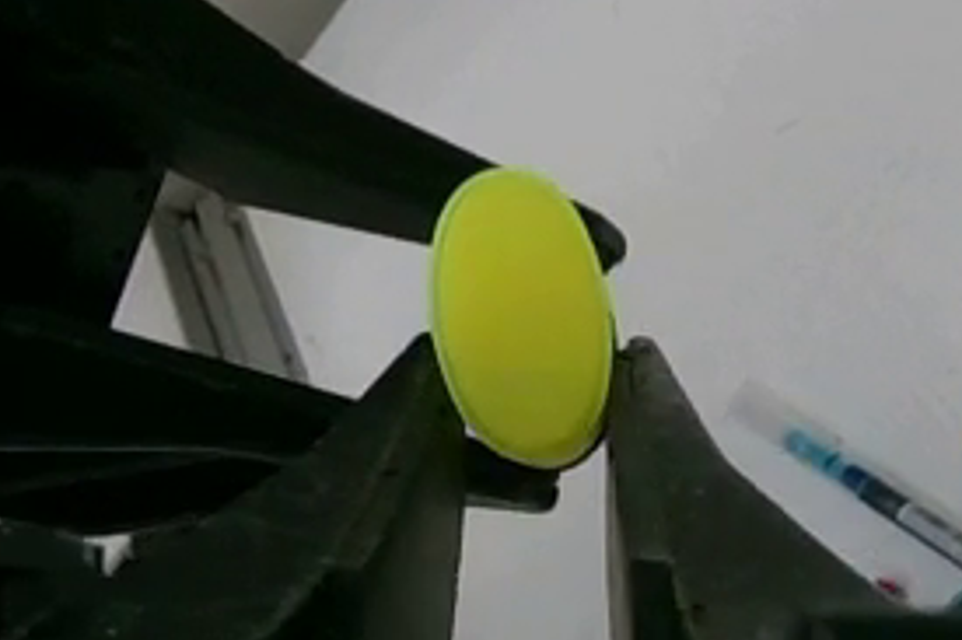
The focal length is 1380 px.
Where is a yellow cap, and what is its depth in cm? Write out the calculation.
Location: (522, 313)
Edges: (432, 318), (613, 318)
Apparent size = 613 - 432 = 181 px
Real size ≈ 1.8 cm
Depth = focal length × real size / apparent size = 1380 × 1.8 / 181 = 13.7 cm
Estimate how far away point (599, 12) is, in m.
0.614
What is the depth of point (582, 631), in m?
0.527
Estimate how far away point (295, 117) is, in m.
0.160
